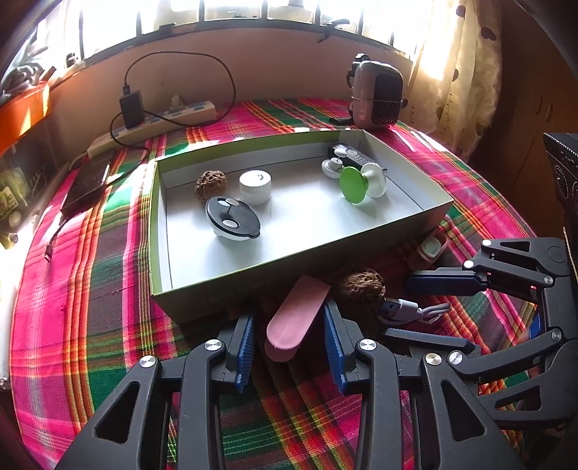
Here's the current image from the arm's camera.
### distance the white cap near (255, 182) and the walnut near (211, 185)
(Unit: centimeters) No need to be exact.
4 centimeters.

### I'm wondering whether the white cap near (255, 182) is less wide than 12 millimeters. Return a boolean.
False

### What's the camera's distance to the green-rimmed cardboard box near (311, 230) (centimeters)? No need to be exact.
17 centimeters.

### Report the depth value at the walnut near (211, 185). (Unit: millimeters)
170 millimeters.

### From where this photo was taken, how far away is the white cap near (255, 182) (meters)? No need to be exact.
0.18 meters.

